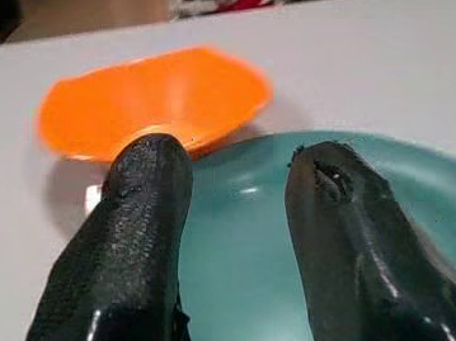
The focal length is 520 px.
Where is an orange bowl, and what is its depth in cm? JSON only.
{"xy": [198, 94], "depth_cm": 42.5}
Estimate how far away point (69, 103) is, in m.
0.421
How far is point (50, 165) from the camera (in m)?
0.428
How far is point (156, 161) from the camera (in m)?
0.081
